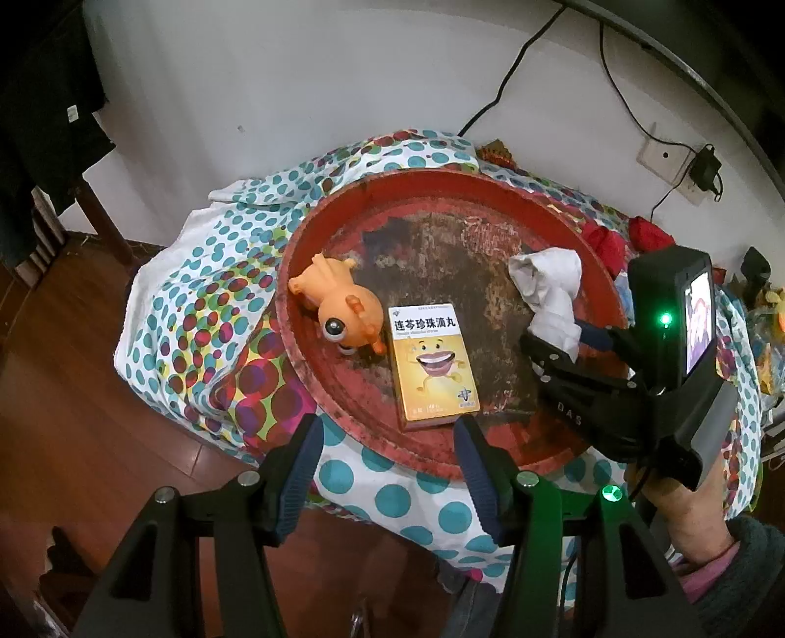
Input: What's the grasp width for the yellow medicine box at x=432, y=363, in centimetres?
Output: 5.3 cm
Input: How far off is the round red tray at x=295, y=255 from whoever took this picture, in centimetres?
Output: 23.3 cm
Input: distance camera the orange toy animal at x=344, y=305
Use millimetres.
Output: 191 mm
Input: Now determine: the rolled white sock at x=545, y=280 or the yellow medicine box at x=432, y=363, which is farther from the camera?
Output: The rolled white sock
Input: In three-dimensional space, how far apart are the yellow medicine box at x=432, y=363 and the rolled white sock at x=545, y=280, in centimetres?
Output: 13.0 cm
